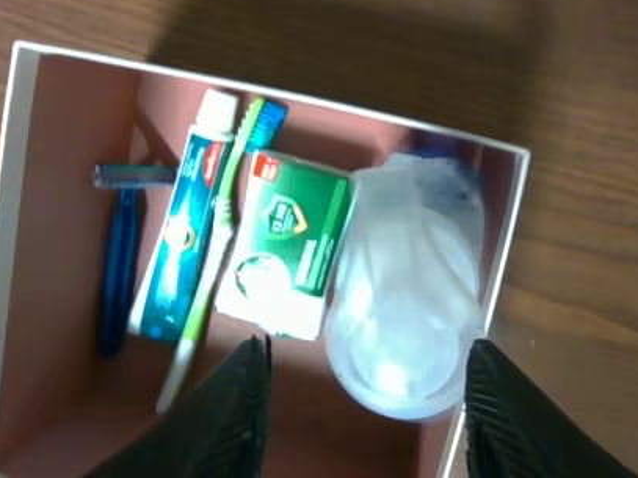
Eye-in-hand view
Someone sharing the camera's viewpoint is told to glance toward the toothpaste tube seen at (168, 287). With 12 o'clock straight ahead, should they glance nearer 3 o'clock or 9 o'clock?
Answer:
9 o'clock
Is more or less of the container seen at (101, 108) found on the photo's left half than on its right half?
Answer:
more
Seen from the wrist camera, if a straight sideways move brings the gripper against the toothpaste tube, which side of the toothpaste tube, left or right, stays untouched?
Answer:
left
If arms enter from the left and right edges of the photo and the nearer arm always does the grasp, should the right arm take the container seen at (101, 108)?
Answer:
no
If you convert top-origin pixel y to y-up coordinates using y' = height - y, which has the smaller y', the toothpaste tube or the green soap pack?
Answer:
the toothpaste tube
